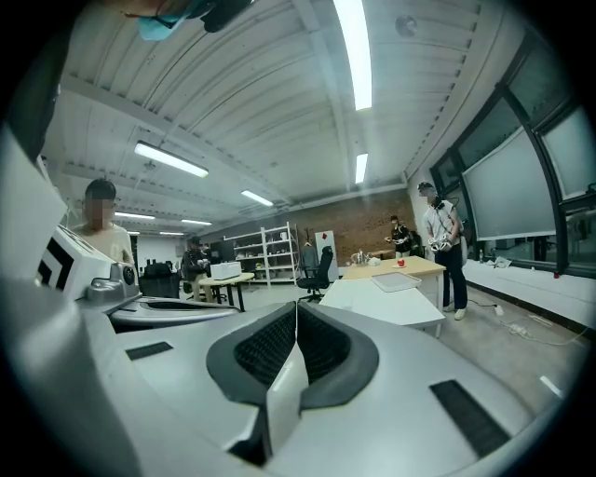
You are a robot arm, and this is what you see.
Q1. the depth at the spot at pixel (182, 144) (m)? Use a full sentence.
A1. The camera sees the spot at pixel (182, 144) at a depth of 1.494 m.

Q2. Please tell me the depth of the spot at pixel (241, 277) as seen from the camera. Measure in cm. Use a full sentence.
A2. The camera sees the spot at pixel (241, 277) at a depth of 232.2 cm.

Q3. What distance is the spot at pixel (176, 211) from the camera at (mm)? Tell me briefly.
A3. The depth of the spot at pixel (176, 211) is 4088 mm.

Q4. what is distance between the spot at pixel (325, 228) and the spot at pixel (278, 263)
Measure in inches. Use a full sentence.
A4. As the crow flies, the spot at pixel (325, 228) to the spot at pixel (278, 263) is 80.3 in.

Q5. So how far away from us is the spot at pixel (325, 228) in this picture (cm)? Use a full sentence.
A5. The z-distance from the camera to the spot at pixel (325, 228) is 457.5 cm.

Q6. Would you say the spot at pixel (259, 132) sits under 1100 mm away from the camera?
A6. no

